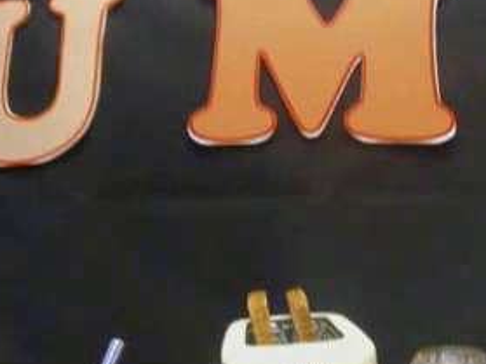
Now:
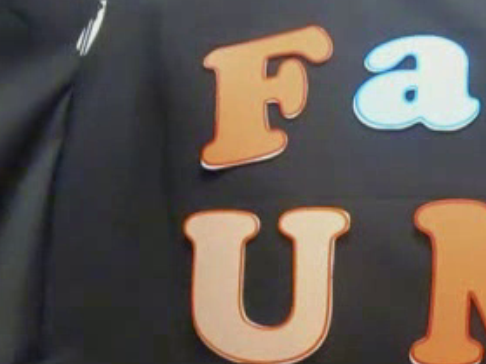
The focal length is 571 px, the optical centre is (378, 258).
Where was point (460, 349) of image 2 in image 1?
[248, 117]
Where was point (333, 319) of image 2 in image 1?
[101, 96]
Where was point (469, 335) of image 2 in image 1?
[259, 101]
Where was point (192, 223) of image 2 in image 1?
out of view
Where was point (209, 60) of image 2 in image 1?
out of view
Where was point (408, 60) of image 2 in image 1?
out of view
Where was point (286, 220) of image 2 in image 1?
out of view
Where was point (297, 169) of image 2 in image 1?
out of view
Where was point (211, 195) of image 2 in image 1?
out of view
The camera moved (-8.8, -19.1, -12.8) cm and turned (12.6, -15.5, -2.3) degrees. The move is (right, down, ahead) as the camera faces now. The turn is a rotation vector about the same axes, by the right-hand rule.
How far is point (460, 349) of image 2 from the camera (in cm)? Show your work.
Match in image 1: (248, 117)
Lens distortion: too large to triangulate
Depth: about 81.4 cm
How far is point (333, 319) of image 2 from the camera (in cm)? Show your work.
Match in image 1: (101, 96)
Lens distortion: too large to triangulate
Depth: about 85.5 cm
